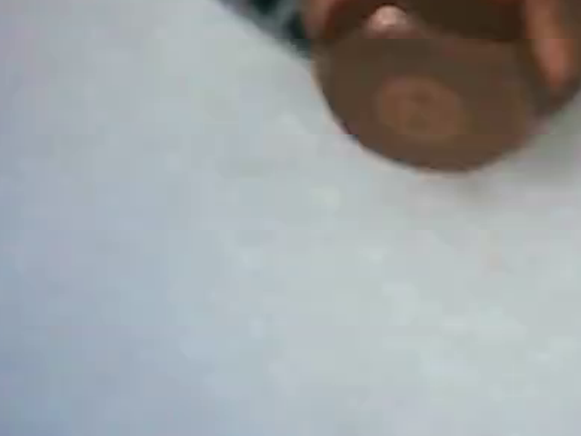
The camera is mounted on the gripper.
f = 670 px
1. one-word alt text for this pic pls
Container
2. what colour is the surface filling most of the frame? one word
White
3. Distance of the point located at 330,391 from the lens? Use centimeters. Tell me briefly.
Depth: 17.8 cm.
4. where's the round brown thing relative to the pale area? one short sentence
It's over the top right part of the pale surface.
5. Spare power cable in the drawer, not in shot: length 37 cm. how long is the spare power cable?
37 cm
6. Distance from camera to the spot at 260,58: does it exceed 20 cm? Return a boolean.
false
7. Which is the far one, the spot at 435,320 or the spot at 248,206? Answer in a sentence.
The spot at 435,320 is further away.
